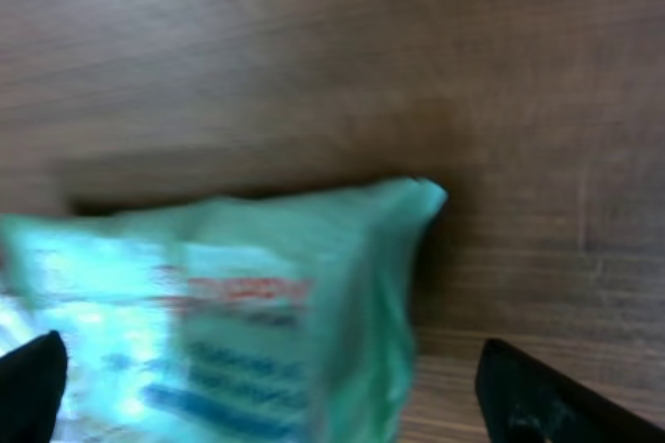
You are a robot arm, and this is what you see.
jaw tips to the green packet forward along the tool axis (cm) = 1.2
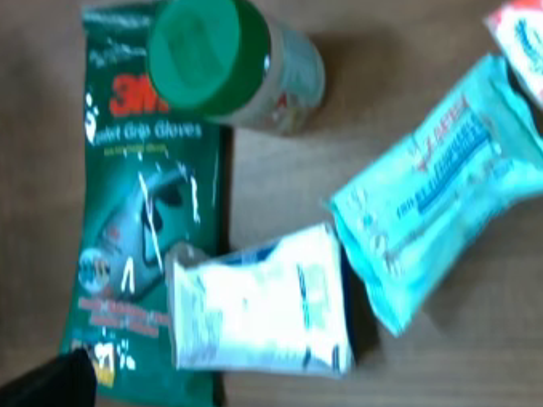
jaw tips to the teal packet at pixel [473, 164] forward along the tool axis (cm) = 14.0
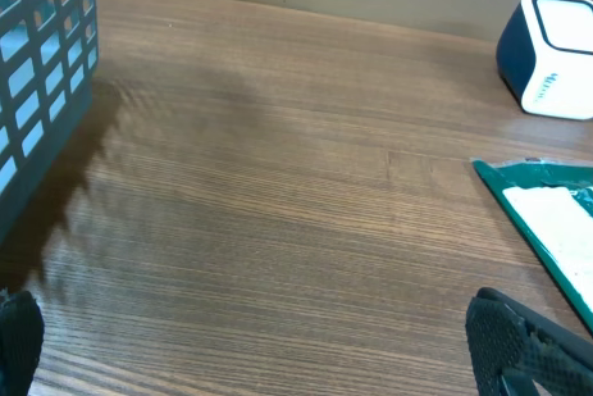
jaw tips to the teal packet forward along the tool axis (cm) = 19.4
